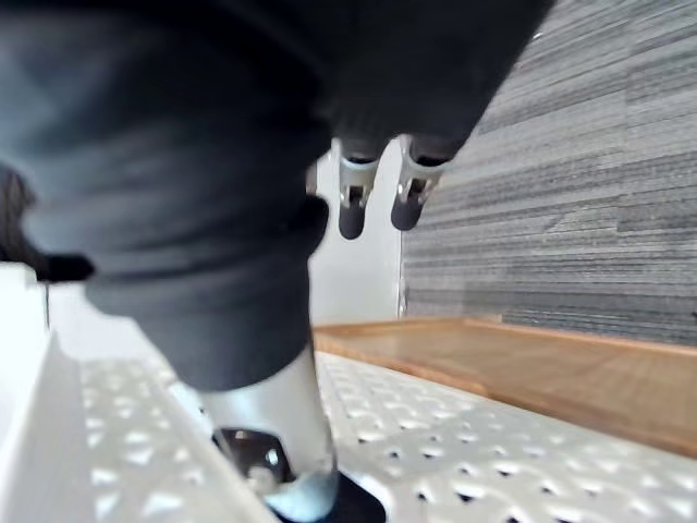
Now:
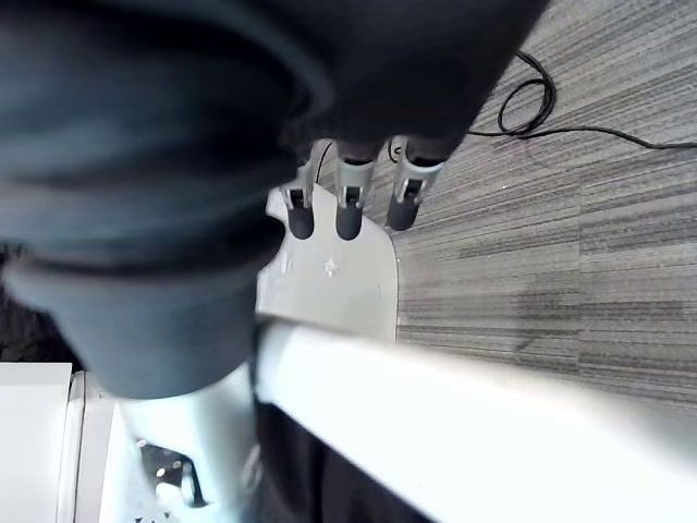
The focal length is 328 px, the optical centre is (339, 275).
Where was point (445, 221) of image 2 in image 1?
hidden
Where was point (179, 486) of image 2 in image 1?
moved
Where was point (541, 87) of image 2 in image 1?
out of view
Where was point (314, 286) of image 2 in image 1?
hidden
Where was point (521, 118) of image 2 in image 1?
out of view
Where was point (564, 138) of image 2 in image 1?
out of view
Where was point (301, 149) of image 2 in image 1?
on the gripper
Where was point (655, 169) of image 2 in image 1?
out of view
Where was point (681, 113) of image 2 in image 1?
out of view
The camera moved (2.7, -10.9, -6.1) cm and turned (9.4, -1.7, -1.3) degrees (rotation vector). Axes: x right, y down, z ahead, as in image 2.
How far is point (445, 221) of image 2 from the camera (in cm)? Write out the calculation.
Match in image 1: hidden, so can't triangulate
Depth ≈ 72.5 cm
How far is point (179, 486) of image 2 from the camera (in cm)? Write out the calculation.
Match in image 1: it moved, so can't triangulate
Depth ≈ 13.1 cm
